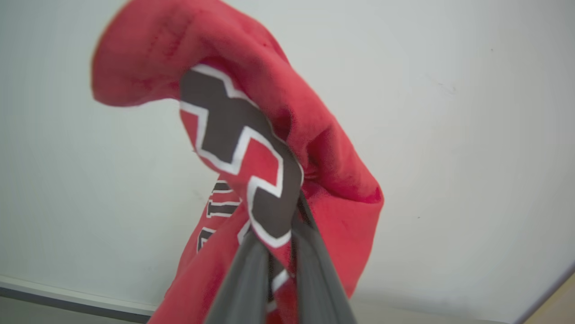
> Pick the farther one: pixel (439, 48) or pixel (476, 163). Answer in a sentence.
Pixel (476, 163) lies farther out.
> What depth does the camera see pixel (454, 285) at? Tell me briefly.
Depth: 0.596 m.
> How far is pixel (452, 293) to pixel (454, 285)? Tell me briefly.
roughly 0.036 m
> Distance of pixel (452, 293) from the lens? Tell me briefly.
0.610 m, roughly.
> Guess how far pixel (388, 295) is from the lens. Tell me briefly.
0.590 m, roughly.
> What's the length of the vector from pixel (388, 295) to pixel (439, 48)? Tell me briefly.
Somewhere around 0.591 m.
